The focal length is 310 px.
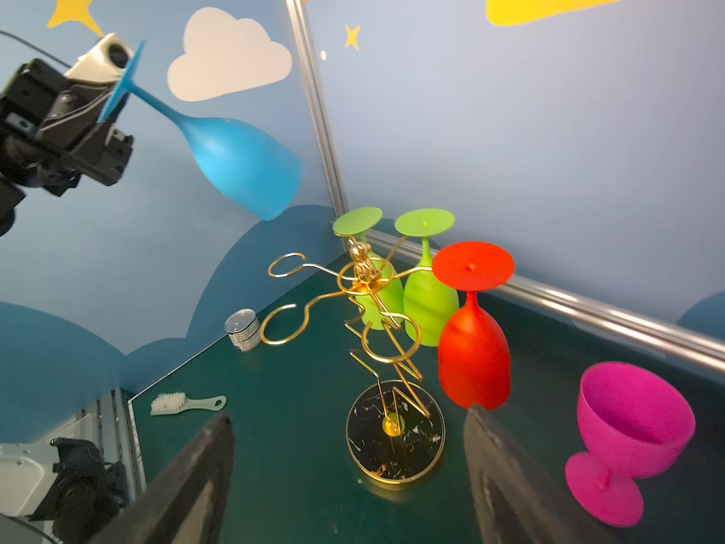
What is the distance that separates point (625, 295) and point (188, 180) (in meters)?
0.888

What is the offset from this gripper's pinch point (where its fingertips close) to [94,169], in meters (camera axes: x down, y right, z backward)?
(-0.138, -0.256, -0.179)

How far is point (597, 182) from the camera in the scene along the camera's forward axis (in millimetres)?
481

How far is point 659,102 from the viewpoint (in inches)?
15.44

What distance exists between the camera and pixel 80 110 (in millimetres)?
253

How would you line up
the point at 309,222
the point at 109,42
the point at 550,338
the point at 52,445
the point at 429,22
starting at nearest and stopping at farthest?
the point at 109,42
the point at 52,445
the point at 429,22
the point at 550,338
the point at 309,222

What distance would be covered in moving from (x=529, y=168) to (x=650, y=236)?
0.189m

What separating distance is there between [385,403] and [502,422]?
180 millimetres

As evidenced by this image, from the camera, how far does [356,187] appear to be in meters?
0.897

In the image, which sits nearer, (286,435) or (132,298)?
(286,435)

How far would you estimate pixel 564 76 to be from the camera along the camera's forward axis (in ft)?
1.446

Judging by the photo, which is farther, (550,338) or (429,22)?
(550,338)

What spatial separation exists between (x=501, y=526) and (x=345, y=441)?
0.483 metres

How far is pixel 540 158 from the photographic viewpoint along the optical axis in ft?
1.694

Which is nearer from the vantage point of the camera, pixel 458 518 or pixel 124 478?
pixel 458 518

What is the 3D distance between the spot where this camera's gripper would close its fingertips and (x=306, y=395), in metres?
0.548

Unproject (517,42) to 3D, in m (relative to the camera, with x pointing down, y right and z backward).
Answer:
(-0.326, 0.232, -0.456)

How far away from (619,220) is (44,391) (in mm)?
1121

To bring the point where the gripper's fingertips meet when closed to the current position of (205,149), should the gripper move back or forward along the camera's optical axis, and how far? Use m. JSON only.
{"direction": "forward", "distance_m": 0.168}

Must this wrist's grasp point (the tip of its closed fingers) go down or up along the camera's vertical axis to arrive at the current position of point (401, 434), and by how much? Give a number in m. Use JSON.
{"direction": "down", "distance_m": 0.188}

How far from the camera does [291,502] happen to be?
1.528 ft

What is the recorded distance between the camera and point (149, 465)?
55.1cm

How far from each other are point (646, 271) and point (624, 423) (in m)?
0.245

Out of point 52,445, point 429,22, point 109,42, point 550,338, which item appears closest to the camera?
point 109,42

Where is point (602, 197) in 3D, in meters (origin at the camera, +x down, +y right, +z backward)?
(-0.108, 0.365, -0.487)

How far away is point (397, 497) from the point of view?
44.7 centimetres

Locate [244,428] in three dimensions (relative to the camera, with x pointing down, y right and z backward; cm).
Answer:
(27.0, -22.1, -57.4)
